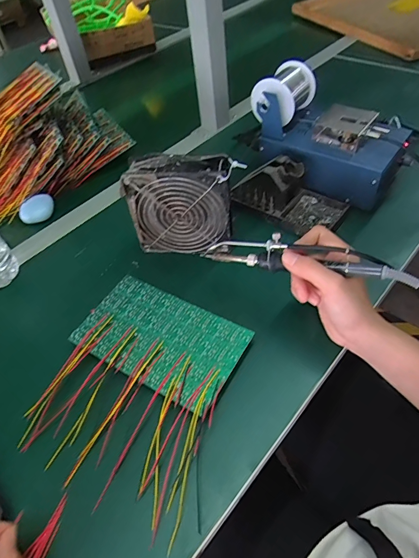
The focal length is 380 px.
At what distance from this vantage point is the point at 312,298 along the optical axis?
0.384m

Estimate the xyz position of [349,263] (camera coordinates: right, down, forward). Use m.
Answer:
(0.131, -0.014, 0.353)

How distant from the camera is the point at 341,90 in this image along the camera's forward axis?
977mm

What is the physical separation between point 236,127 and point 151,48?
0.554 meters

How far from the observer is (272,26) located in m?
1.274

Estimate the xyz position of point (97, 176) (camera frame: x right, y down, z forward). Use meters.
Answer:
(-0.202, -0.185, 0.683)

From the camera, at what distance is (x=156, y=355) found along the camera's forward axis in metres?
0.391

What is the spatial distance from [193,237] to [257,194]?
111 mm

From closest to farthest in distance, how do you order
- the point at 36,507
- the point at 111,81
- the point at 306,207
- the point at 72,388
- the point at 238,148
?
the point at 36,507 → the point at 72,388 → the point at 306,207 → the point at 238,148 → the point at 111,81

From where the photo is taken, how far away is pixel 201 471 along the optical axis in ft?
1.061

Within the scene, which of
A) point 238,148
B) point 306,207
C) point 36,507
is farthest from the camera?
point 238,148

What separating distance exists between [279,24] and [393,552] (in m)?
1.402

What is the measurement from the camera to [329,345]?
395 millimetres

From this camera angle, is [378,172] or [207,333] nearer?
[207,333]

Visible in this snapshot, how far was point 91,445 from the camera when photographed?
0.347 metres

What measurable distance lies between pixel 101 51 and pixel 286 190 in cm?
75.6

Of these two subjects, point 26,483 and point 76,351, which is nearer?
point 26,483

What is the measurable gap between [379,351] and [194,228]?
0.248 metres

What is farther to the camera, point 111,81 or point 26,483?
point 111,81

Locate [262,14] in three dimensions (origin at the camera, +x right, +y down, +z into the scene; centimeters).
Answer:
(17.8, -88.5, 126.7)

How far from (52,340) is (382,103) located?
93.9 centimetres

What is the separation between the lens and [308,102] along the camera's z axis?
0.562 m

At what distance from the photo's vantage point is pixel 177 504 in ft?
1.014
